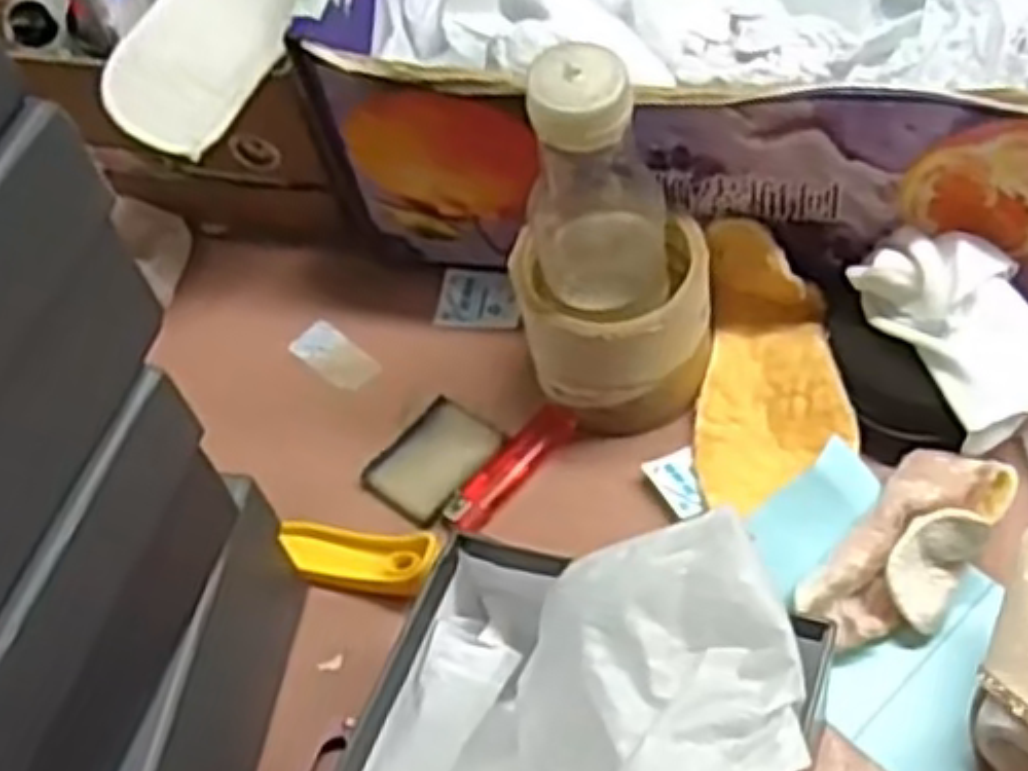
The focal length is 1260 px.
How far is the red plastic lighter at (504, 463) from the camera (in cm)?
60.2
